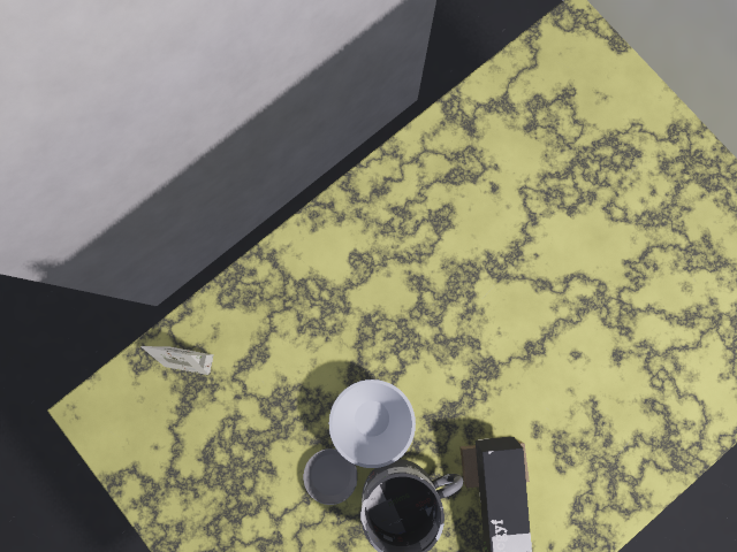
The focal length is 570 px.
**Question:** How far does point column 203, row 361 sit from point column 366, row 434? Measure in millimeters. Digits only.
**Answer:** 211

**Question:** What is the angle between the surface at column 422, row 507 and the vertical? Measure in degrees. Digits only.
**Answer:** 90

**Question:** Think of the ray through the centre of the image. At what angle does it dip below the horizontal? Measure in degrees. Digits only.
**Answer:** 83

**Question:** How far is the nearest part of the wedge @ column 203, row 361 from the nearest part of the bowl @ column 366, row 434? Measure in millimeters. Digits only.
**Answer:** 158

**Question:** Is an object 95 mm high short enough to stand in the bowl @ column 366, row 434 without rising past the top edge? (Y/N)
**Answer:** N

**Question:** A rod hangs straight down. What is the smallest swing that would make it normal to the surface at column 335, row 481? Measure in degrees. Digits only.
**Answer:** 0

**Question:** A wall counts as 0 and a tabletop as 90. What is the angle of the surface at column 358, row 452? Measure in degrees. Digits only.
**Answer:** 27

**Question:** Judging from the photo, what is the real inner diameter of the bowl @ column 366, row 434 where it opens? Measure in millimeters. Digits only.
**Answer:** 90

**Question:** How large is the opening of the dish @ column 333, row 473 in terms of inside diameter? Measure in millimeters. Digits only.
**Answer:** 61

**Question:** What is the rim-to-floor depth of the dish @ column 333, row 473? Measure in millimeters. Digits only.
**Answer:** 9

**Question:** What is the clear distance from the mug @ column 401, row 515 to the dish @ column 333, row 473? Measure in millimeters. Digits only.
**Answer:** 9

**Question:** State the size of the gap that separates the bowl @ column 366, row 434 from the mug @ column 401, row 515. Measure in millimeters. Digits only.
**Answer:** 4

